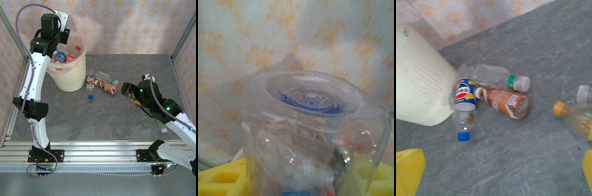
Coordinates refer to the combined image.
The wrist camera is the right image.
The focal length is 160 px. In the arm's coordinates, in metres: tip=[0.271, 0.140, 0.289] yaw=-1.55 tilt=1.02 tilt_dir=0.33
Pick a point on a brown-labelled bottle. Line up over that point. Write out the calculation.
Brown-labelled bottle: pixel (505, 101)
Where the gripper would land: (566, 173)
Error right in the picture ≈ -0.099 m
Error up in the picture ≈ 0.150 m
Picture right, in the arm's axes = (cos(yaw), sin(yaw)) = (cos(-1.55), sin(-1.55)) = (0.021, -1.000)
Picture up, in the arm's axes = (-sin(yaw), cos(yaw)) = (1.000, 0.021)
Move = error right × picture right + error up × picture up = -0.099 × (0.021, -1.000) + 0.150 × (1.000, 0.021) = (0.148, 0.102) m
New position = tip + move = (0.271, 0.140) + (0.148, 0.102) = (0.419, 0.242) m
Length of the move = √(0.148² + 0.102²) = 0.180 m
Lined up before the move (within 0.02 m)? 0.180 ≥ 0.02, so no
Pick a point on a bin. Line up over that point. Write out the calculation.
Bin: pixel (408, 81)
Where the gripper would land: (566, 173)
Error right in the picture ≈ -0.280 m
Error up in the picture ≈ 0.185 m
Picture right, in the arm's axes = (cos(yaw), sin(yaw)) = (cos(-1.55), sin(-1.55)) = (0.021, -1.000)
Picture up, in the arm's axes = (-sin(yaw), cos(yaw)) = (1.000, 0.021)
Move = error right × picture right + error up × picture up = -0.280 × (0.021, -1.000) + 0.185 × (1.000, 0.021) = (0.179, 0.284) m
New position = tip + move = (0.271, 0.140) + (0.179, 0.284) = (0.450, 0.424) m
Length of the move = √(0.179² + 0.284²) = 0.336 m
Lined up before the move (within 0.02 m)? 0.336 ≥ 0.02, so no
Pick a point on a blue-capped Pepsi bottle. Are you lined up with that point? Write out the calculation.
Blue-capped Pepsi bottle: pixel (464, 107)
Where the gripper would land: (566, 173)
Error right in the picture ≈ -0.227 m
Error up in the picture ≈ 0.166 m
Picture right, in the arm's axes = (cos(yaw), sin(yaw)) = (cos(-1.55), sin(-1.55)) = (0.021, -1.000)
Picture up, in the arm's axes = (-sin(yaw), cos(yaw)) = (1.000, 0.021)
Move = error right × picture right + error up × picture up = -0.227 × (0.021, -1.000) + 0.166 × (1.000, 0.021) = (0.161, 0.230) m
New position = tip + move = (0.271, 0.140) + (0.161, 0.230) = (0.432, 0.370) m
Length of the move = √(0.161² + 0.230²) = 0.281 m
Lined up (within 0.02 m)? 0.281 ≥ 0.02, so no
